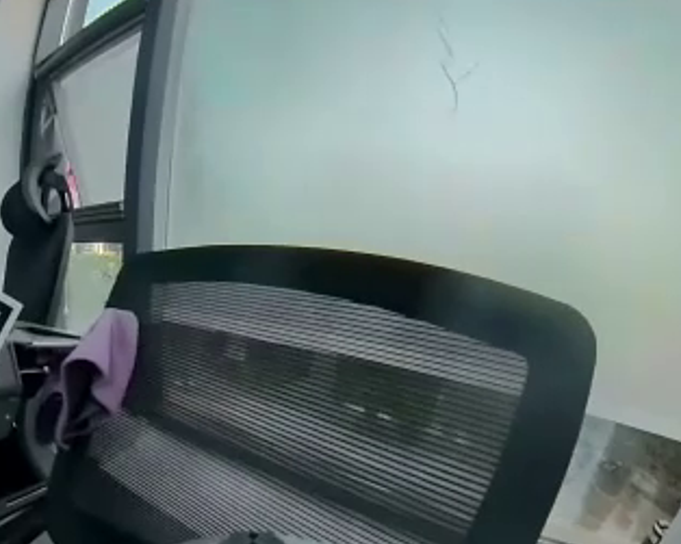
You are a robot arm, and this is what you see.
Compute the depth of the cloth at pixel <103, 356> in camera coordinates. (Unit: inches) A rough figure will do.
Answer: The camera is 11 inches from the cloth at pixel <103, 356>.
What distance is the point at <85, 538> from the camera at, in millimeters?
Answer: 219 millimeters, roughly.
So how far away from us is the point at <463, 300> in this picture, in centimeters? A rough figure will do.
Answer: 24 centimeters or so.
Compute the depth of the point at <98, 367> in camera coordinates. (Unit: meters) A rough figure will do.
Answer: Looks like 0.28 meters.
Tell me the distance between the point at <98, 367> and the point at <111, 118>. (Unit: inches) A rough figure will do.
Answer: That's roughly 53 inches.
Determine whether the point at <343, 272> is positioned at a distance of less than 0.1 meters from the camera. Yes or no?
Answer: No
